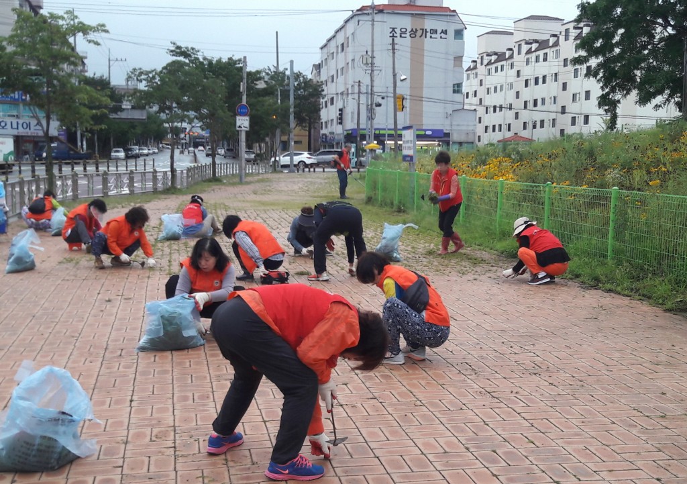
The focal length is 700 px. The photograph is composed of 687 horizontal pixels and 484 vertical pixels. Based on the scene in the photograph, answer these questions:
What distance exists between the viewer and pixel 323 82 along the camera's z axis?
255 ft

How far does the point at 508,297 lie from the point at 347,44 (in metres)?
63.5

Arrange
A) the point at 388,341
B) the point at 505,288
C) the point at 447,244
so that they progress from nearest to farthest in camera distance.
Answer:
the point at 388,341
the point at 505,288
the point at 447,244

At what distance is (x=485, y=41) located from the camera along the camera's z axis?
260 feet

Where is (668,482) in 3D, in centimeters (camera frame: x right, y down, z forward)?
(170, 125, 364)

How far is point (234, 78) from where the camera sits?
40.7 m

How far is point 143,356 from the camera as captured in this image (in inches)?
233

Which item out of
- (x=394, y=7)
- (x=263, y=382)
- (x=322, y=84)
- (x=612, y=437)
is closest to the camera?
(x=612, y=437)

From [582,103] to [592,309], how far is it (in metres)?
55.2

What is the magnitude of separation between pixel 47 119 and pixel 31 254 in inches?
510

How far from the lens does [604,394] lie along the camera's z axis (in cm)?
504

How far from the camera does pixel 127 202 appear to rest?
2081 cm

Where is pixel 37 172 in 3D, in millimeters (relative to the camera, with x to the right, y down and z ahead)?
(-15602, -3562, 35594)

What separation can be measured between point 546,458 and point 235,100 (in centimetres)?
4039

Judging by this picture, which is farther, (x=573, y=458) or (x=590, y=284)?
(x=590, y=284)

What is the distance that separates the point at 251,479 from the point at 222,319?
90 cm

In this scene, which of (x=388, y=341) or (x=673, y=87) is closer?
(x=388, y=341)

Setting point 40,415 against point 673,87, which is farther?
point 673,87

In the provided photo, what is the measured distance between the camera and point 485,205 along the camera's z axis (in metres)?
13.2

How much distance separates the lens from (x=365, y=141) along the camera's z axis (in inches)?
2579

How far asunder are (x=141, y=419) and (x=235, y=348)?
146cm

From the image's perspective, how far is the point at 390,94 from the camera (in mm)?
64500

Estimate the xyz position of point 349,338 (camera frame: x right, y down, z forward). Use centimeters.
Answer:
(3, 46, 331)
